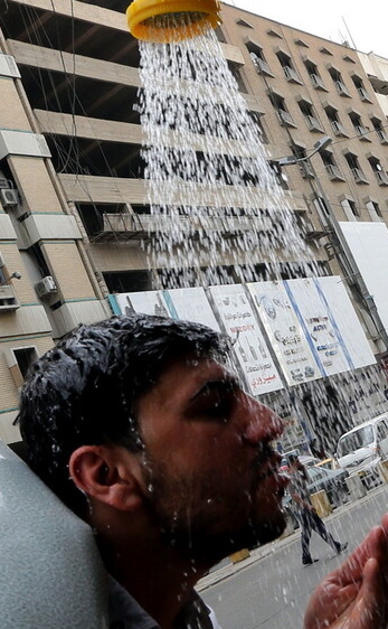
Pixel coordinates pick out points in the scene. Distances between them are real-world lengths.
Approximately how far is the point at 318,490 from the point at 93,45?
70.2ft

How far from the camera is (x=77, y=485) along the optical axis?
1.19 meters

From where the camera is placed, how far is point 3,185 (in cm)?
2692

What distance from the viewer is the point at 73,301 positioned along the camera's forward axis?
87.3ft

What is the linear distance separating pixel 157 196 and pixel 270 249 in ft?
18.7

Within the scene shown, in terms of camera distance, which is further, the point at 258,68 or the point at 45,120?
the point at 258,68

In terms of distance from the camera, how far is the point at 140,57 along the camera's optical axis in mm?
35544

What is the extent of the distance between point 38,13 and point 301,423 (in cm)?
1736

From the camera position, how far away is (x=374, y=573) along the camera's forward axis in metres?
1.24

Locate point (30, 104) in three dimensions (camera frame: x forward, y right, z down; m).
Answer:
(30.64, -5.73, -7.34)

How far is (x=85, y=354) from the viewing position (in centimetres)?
131

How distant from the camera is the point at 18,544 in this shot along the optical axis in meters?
0.70

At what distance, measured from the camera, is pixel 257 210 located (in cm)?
3413

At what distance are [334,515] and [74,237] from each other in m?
13.1

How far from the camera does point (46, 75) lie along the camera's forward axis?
100 ft

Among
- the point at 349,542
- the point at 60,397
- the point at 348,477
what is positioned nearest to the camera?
the point at 60,397

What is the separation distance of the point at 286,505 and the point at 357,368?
34.1 m

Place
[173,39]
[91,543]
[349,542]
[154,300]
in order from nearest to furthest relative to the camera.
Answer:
[91,543] → [173,39] → [349,542] → [154,300]

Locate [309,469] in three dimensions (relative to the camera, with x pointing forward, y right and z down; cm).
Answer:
(2181, 293, 394)

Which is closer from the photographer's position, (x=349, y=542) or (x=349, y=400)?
(x=349, y=542)

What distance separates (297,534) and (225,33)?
2742 centimetres

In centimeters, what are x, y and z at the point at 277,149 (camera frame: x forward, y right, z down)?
(3968, 382, -750)

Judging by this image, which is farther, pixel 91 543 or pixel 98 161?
pixel 98 161
